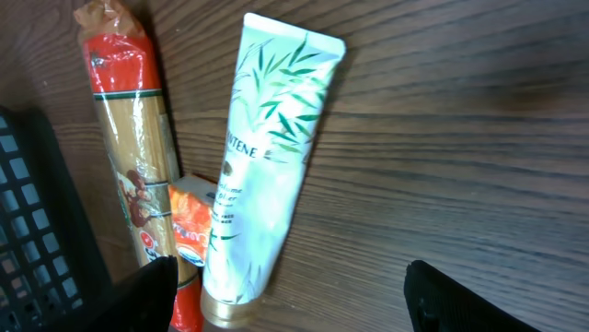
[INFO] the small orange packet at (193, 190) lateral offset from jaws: 79 mm to the left
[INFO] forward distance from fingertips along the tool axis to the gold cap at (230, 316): 78 mm
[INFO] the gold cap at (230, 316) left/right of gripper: left
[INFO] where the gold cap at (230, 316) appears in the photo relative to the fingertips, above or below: below
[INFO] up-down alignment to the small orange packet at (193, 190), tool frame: 45 mm down
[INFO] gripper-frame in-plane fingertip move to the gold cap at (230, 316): 45 mm to the left; 118 mm down
